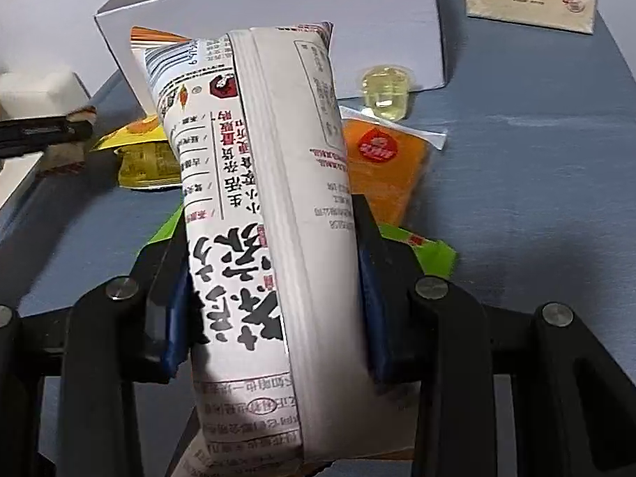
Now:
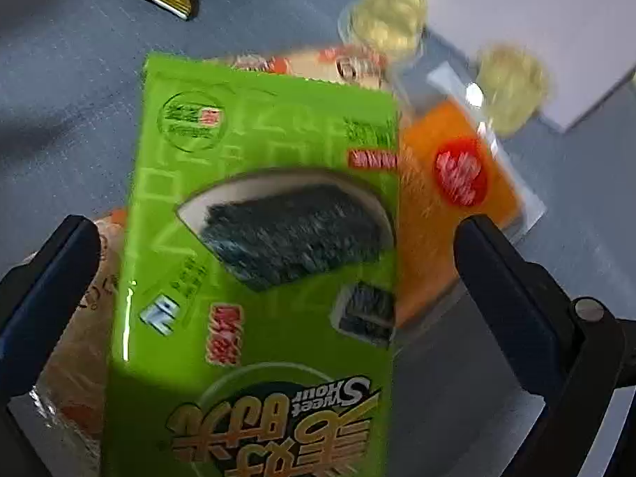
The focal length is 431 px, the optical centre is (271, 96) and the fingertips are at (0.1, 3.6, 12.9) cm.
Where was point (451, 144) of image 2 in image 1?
[363, 138]
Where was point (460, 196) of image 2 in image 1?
[383, 156]
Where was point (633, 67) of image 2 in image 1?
[441, 24]
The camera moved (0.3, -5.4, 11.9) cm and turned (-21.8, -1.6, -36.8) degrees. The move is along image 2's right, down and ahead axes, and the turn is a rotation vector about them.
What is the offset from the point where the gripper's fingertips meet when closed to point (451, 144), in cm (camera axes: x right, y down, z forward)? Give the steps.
Same point in image 1: (363, 138)
Lens distortion: small
With the camera's turn undone = (363, 138) rotated by (21.8, 1.6, 36.8) degrees = (383, 35)
Disparity in y = 35 − 144 = -109 px
Pixels from centre = 35 − 96 = -61 px
Depth = (focal length × move down − pixels from centre × move ahead) / disparity = (431 × (-5.4) − (-61) × 11.9) / (-109) = (-2327.4 − (-725.9)) / (-109) = -1601.5 / (-109) = 14.7 cm
Right of the camera ≈ 6.6 cm
Down from the camera ≈ 1.8 cm
Offset = (right, down, depth) − fingertips = (6.6, 1.8, 14.7) − (0.1, 3.6, 12.9) = (6.5, -1.8, 1.8) cm
Between the fingers? no
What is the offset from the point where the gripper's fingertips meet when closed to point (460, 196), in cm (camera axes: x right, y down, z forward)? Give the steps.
Same point in image 1: (383, 156)
Lens distortion: noticeable, but triangulation still works here
With the camera's turn undone = (383, 156) rotated by (21.8, 1.6, 36.8) degrees = (387, 61)
Disparity in y = 61 − 196 = -135 px
Pixels from centre = 61 − 96 = -35 px
Depth = (focal length × move down − pixels from centre × move ahead) / disparity = (431 × (-5.4) − (-35) × 11.9) / (-135) = (-2327.4 − (-416.5)) / (-135) = -1910.9 / (-135) = 14.2 cm
Right of the camera ≈ 6.8 cm
Down from the camera ≈ 3.6 cm
Offset = (right, down, depth) − fingertips = (6.8, 3.6, 14.2) − (0.1, 3.6, 12.9) = (6.7, 0.0, 1.3) cm
Between the fingers? no
